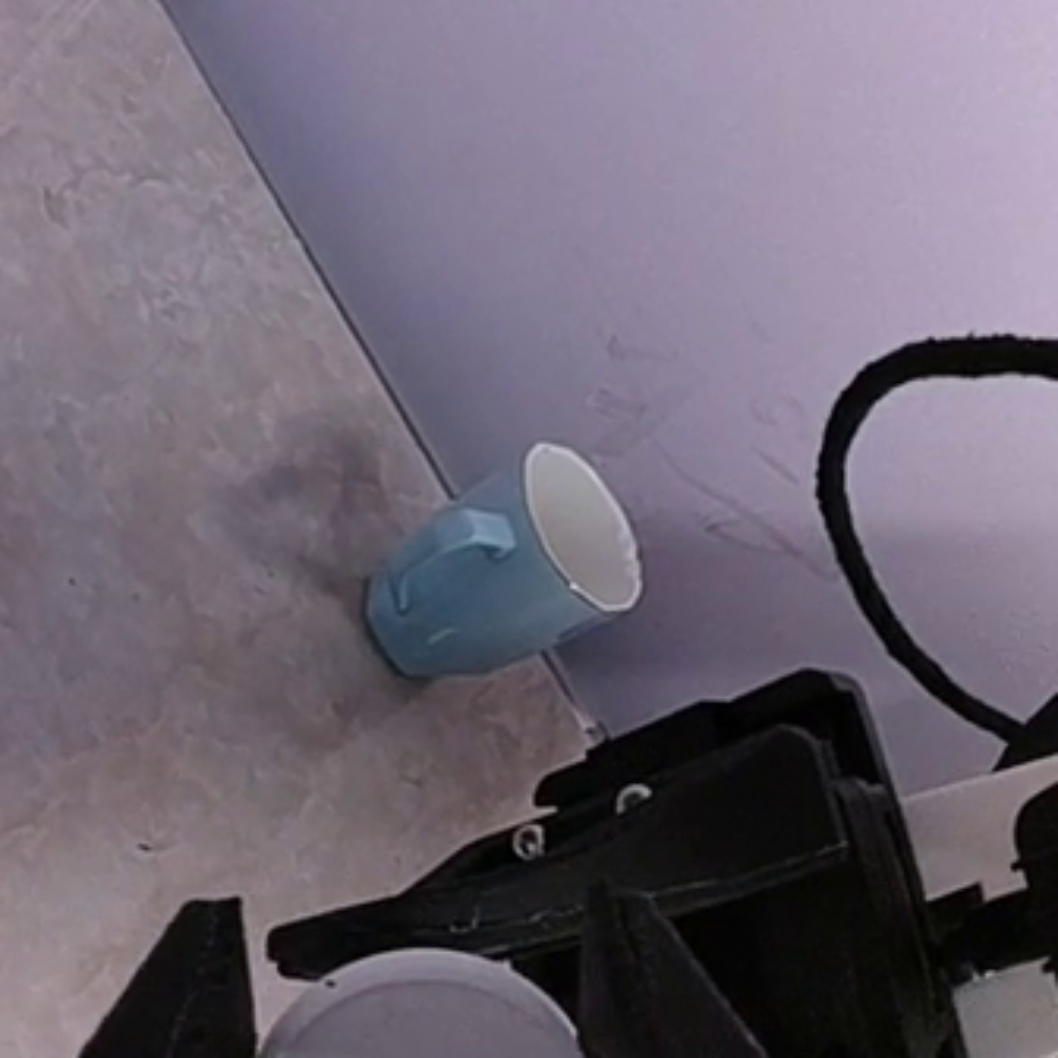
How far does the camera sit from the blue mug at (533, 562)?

44.7 centimetres

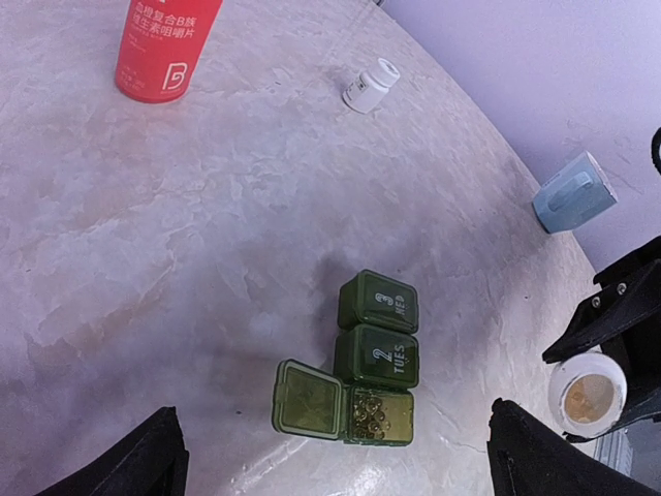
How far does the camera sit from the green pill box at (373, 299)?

18.2 centimetres

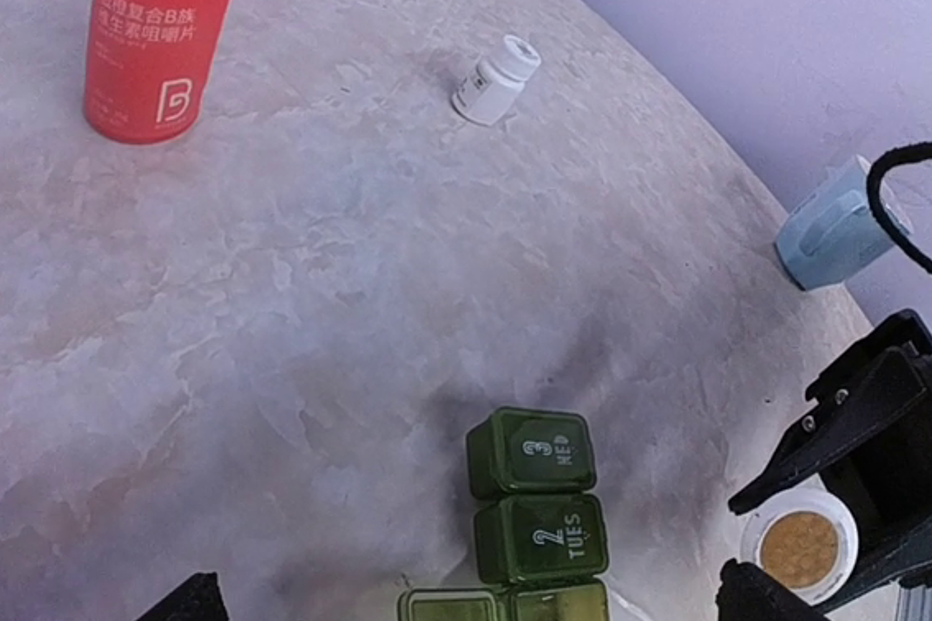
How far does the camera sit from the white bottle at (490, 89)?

30.0 centimetres

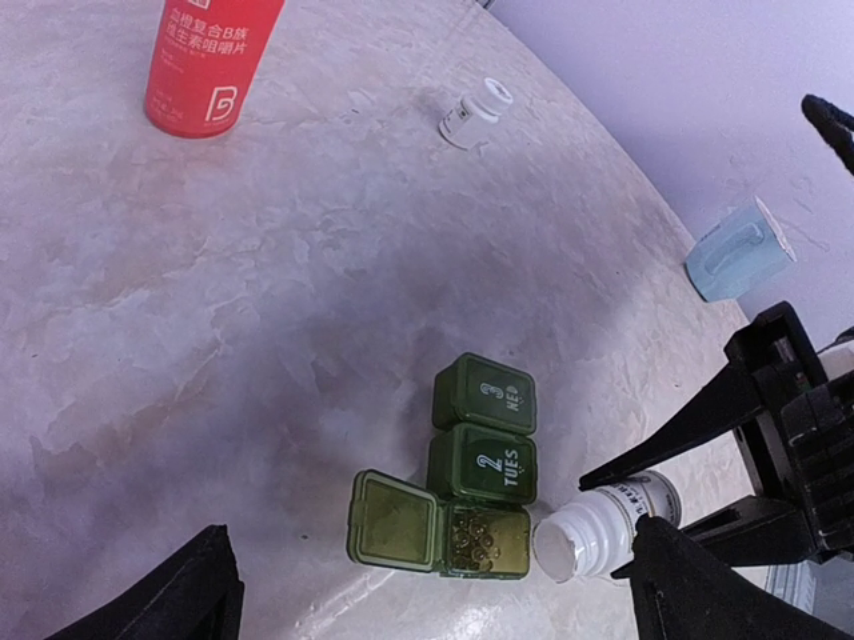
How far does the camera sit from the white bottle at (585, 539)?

14.1 centimetres

